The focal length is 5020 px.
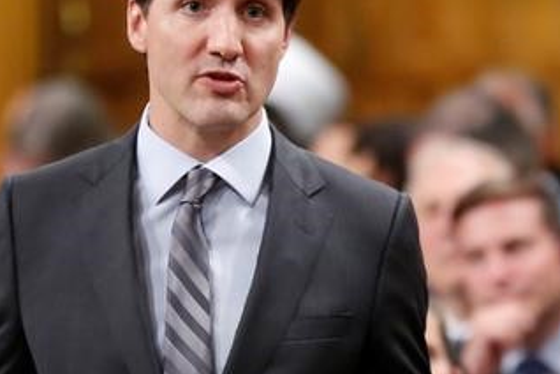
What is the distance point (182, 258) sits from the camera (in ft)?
18.1

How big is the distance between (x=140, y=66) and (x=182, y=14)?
47.1ft

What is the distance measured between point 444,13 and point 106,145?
14.2 meters

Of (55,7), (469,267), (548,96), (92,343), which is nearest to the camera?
(92,343)

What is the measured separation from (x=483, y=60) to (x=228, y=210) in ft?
46.3

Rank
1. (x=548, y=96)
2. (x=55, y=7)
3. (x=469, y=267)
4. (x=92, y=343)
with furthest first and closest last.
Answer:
(x=55, y=7) > (x=548, y=96) > (x=469, y=267) > (x=92, y=343)

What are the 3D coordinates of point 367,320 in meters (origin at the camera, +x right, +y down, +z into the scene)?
(0.10, 0.15, 5.52)

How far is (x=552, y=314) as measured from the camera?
11667 millimetres

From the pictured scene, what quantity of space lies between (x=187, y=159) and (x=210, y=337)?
0.78 ft

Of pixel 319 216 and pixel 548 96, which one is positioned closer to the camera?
pixel 319 216

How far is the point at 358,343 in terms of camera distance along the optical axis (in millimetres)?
5497

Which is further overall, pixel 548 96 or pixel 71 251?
pixel 548 96

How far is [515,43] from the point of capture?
1960 centimetres

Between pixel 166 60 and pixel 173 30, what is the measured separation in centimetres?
3

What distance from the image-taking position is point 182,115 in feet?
18.2

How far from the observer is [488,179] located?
40.4 ft

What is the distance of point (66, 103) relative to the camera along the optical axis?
1509cm

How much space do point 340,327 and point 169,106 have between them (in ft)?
1.07

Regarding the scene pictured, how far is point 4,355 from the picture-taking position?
5.66 metres

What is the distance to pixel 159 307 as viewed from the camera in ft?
18.1

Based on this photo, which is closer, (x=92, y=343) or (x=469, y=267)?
(x=92, y=343)

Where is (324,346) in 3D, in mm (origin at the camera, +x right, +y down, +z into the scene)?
(49, 173, 5453)

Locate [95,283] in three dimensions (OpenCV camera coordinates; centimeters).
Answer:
(-20, 11, 552)
